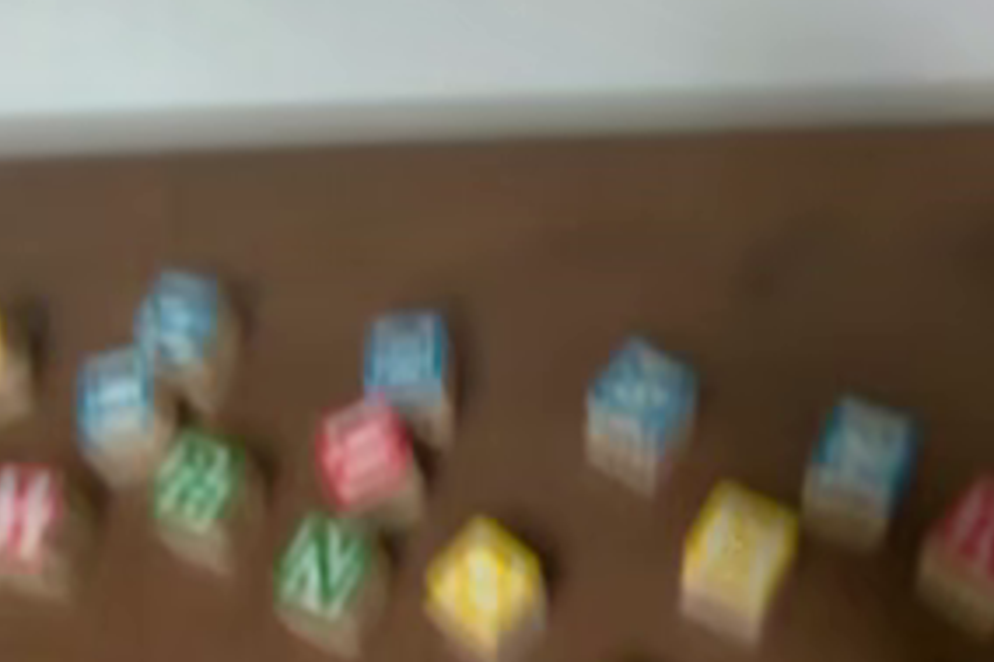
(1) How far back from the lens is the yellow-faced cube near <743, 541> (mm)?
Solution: 379
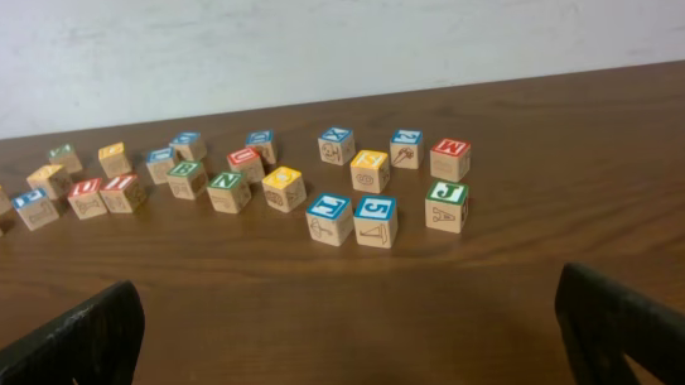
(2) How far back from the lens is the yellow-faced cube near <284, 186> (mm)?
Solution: 386
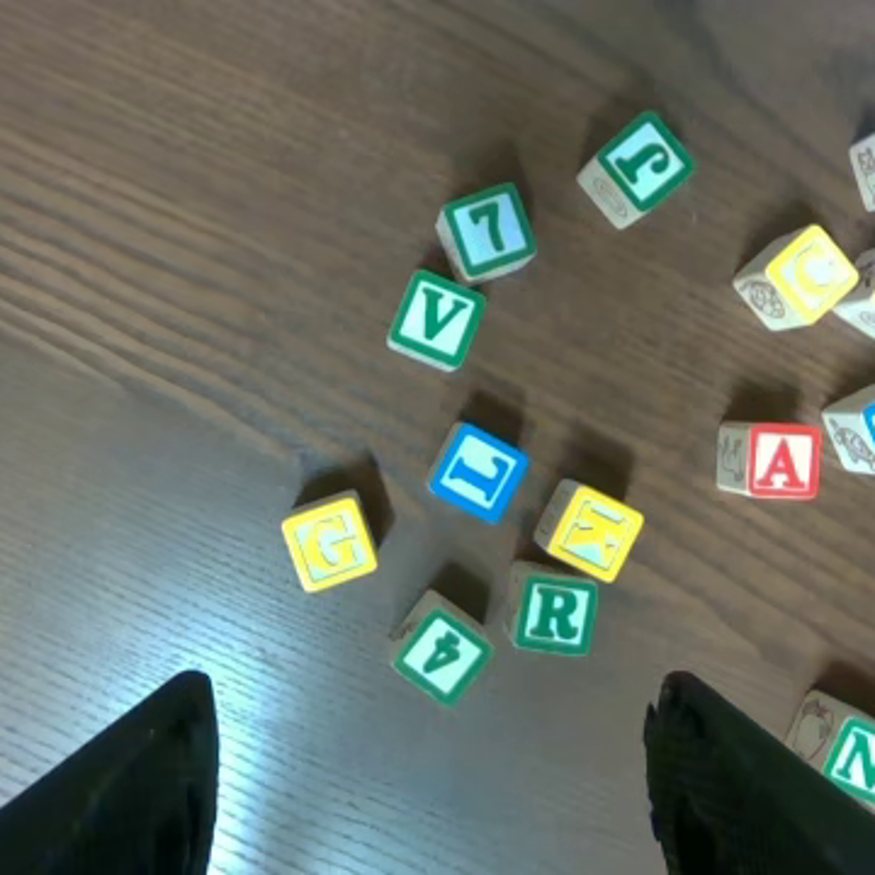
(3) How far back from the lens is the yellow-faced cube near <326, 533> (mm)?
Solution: 304
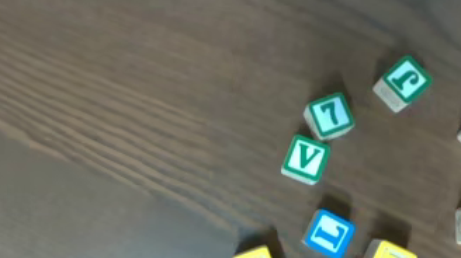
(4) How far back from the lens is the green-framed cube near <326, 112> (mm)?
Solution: 362
